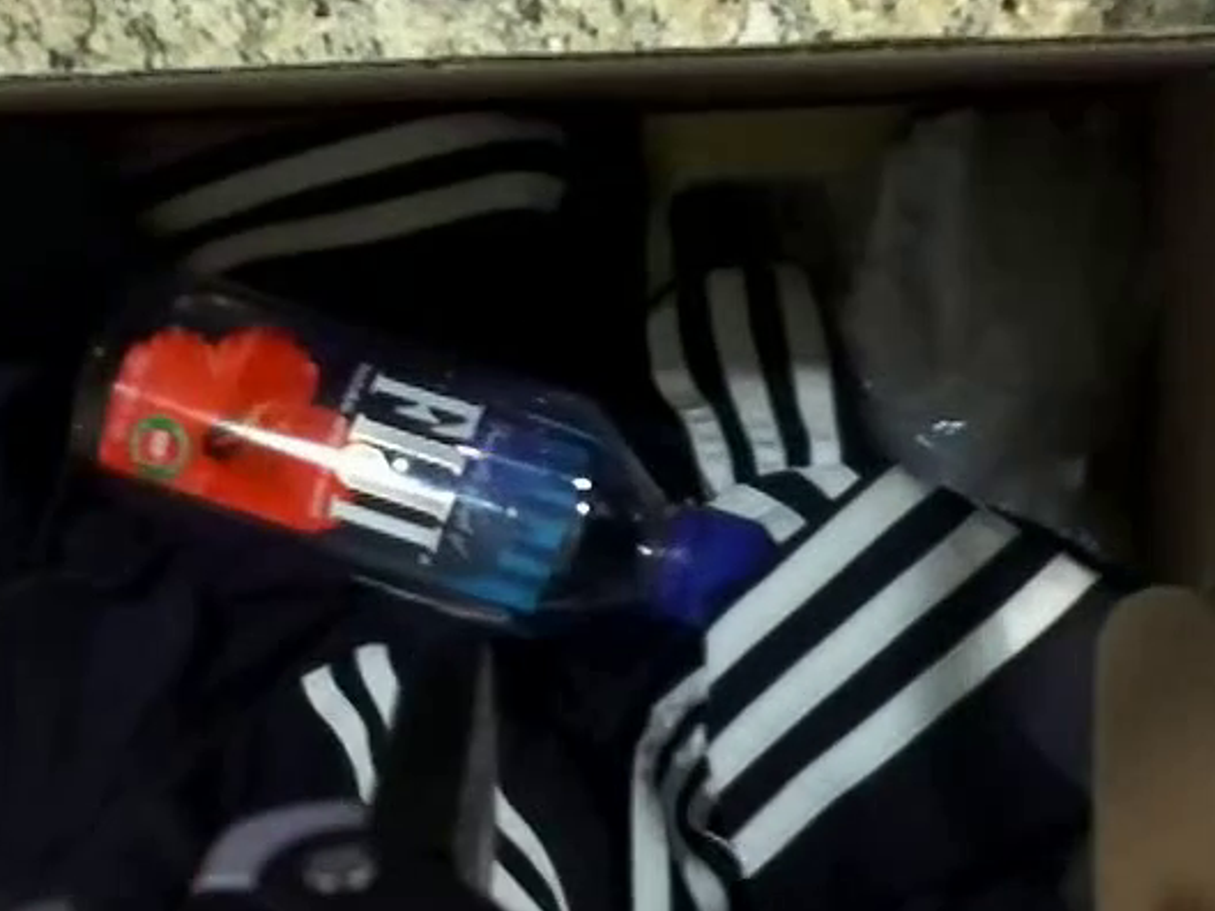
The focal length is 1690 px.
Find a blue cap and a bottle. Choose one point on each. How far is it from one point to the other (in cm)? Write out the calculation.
Blue cap: pixel (712, 550), depth ≈ 42.7 cm
Bottle: pixel (445, 470), depth ≈ 41.3 cm
Offset in the image plane ≈ 6.9 cm
Depth offset = 42.7 − 41.3 = 1.4 cm
Straight-line distance = √(offset in the image plane² + depth offset²) = √(6.9² + 1.4²) = 7.0 cm
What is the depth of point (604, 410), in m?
0.450
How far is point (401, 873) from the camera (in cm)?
11.7
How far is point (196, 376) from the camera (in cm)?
42.3
